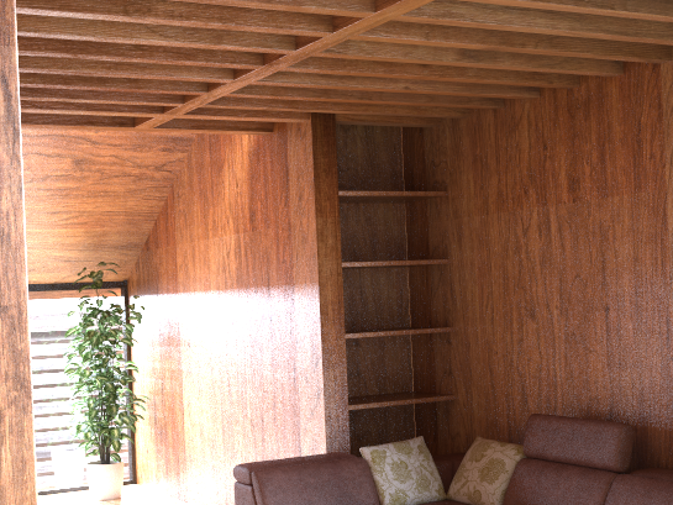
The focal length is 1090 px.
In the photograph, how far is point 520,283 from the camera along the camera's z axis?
18.5 feet

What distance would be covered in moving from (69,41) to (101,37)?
278 millimetres

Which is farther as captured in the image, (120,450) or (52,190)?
(120,450)

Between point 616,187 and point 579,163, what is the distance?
27 centimetres

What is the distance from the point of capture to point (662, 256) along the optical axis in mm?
4811

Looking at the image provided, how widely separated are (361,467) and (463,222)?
1.49 metres

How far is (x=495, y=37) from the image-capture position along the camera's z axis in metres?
4.29

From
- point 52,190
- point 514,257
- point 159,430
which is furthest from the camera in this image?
point 159,430

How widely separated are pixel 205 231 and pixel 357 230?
1148mm

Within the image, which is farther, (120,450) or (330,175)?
(120,450)

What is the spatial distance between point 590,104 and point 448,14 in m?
1.57

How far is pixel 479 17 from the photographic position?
390cm

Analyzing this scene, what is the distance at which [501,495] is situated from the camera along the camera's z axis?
5.19 meters

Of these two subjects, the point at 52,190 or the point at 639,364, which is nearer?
the point at 639,364

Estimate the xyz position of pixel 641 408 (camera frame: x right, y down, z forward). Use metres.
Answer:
(1.35, 0.69, 4.92)

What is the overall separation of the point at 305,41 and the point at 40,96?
1377 millimetres

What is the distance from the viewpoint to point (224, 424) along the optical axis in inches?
268

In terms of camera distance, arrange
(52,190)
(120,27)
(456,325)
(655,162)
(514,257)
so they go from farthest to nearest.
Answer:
(52,190) → (456,325) → (514,257) → (655,162) → (120,27)

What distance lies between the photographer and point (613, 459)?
15.5ft

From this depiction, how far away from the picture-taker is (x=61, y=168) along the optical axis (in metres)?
6.92

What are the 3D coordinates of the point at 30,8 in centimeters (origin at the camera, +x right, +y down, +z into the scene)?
(-95, -76, 338)

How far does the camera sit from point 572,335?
5301mm

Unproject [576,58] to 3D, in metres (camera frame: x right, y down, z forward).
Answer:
(1.04, -0.84, 4.86)
